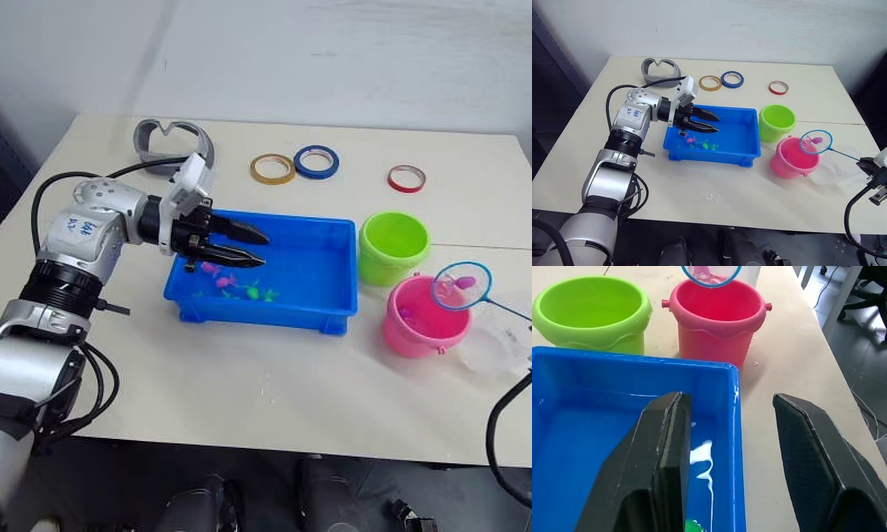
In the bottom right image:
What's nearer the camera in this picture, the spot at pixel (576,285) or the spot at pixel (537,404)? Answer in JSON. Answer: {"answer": "spot at pixel (537,404)"}
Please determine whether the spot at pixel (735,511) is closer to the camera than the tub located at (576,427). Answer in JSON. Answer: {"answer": true}
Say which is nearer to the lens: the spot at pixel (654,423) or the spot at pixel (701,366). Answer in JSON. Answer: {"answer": "spot at pixel (654,423)"}
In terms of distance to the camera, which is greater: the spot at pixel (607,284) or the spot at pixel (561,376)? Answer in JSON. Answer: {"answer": "spot at pixel (607,284)"}
